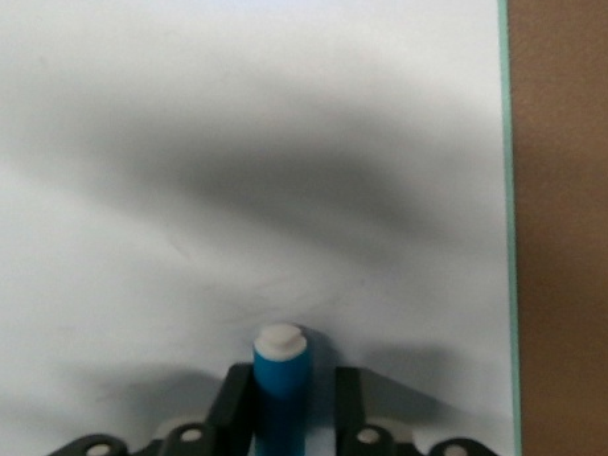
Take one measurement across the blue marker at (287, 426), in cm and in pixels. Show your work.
Physical size ≈ 1.4 cm
Opposite edges: (257, 426), (305, 426)
Apparent size = 305 − 257 = 48 px
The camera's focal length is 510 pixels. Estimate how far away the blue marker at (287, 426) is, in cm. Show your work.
Depth = focal length × physical size ÷ apparent size = 510 × 1.4 ÷ 48 = 14.9 cm
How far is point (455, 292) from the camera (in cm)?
15.4
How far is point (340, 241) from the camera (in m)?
0.151
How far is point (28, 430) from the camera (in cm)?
16.3
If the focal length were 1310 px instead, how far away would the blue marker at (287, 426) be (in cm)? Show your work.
Depth = focal length × physical size ÷ apparent size = 1310 × 1.4 ÷ 48 = 38.2 cm
